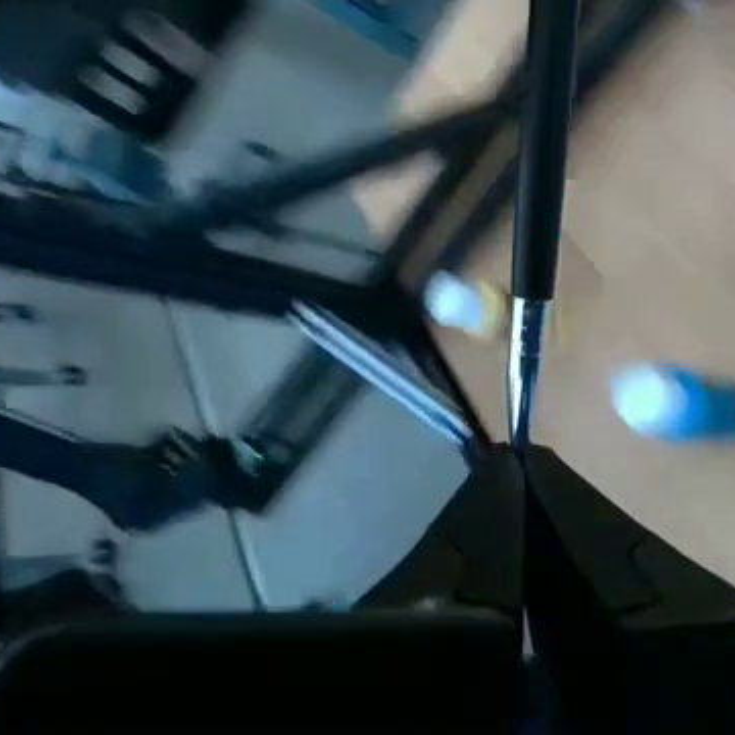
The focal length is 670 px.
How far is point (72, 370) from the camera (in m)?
3.826
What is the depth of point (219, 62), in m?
0.202
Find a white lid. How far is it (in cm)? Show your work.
Position in the image: (648, 388)
Edges: (624, 420), (669, 375)
Size in pixels = √((669 - 624)² + (420 - 375)²) = 64 px
Real size ≈ 2.8 cm
Depth = focal length · real size / size in pixels = 670 · 2.8 / 64 = 29.3 cm
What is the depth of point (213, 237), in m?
0.411
